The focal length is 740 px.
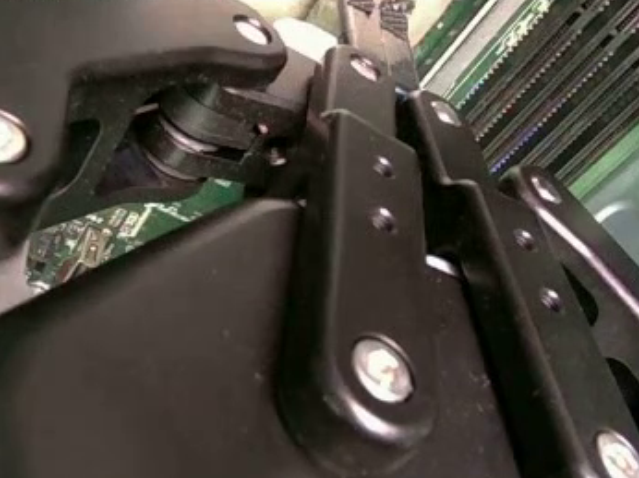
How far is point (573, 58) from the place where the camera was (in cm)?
16.5

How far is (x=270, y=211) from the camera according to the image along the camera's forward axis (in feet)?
0.301

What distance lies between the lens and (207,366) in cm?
6.9

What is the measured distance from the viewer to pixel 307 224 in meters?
0.089

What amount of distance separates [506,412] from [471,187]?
37mm

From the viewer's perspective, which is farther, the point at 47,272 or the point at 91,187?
the point at 47,272

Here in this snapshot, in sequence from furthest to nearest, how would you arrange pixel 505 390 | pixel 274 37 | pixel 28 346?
1. pixel 274 37
2. pixel 505 390
3. pixel 28 346

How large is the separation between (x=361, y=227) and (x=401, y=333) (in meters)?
0.016

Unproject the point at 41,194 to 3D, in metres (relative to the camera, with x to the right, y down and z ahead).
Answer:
(-0.028, -0.005, 0.074)

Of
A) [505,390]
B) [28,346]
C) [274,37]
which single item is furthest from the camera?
[274,37]

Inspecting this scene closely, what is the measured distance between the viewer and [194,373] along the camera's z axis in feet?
0.223

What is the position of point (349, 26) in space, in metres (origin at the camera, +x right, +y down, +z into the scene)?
(0.006, -0.042, 0.144)

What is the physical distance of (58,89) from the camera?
0.083m

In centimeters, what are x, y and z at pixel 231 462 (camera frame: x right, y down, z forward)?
(-0.7, 1.9, 6.3)

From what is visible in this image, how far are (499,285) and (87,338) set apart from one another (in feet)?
0.170

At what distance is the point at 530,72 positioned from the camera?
6.62 inches

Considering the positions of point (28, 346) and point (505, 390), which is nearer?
point (28, 346)

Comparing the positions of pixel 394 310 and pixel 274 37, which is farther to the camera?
pixel 274 37

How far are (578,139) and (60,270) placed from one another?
0.471 feet

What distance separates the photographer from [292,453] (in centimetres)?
6.7

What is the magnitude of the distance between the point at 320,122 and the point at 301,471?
0.058 meters

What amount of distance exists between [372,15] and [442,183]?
0.049 m

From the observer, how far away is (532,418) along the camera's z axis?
0.262 feet
